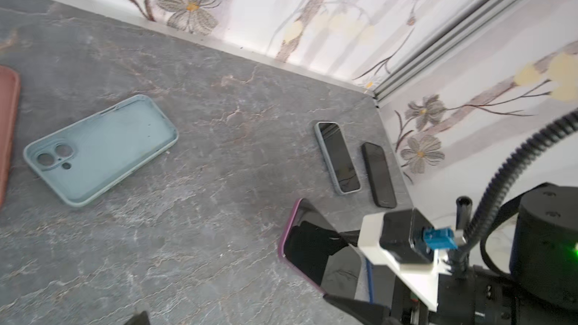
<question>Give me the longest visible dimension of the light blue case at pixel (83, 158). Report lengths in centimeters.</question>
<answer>15.2 centimeters</answer>
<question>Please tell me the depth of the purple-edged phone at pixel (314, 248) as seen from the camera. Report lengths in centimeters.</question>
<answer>27.4 centimeters</answer>
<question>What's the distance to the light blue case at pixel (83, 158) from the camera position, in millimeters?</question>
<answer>276 millimeters</answer>
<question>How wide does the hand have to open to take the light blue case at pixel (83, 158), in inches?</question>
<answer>3.1 inches</answer>
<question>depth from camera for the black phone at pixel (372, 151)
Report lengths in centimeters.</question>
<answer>59.2 centimeters</answer>
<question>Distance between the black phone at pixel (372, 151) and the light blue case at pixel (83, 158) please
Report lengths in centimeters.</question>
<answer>56.2 centimeters</answer>
